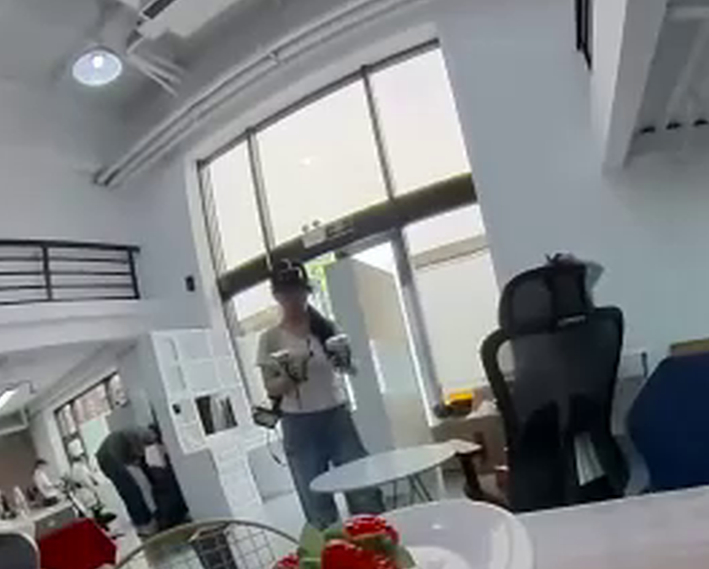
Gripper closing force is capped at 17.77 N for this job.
**Question:** distance camera the point at [470, 548]
**Answer:** Maybe 0.14 metres.

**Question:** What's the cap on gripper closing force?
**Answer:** 17.77 N

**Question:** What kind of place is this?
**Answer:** It looks like an open office or workshop space with white walls and tall windows.

**Question:** I'd like to know the distance between the point at [470, 548] and the surface at [564, 532].
**Answer:** The distance is about 0.46 metres.

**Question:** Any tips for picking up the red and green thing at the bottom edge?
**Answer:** Grip gently, it may be soft.

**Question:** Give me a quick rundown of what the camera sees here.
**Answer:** It's a tilted view of a bright, high-ceilinged room with tall windows, and a person in a cap and light T-shirt stands near a small round table holding a device in each hand. A black mesh office chair is on the right, and something red and green sits by a white round item and a wire basket at the bottom edge. More people are in the background on the left.

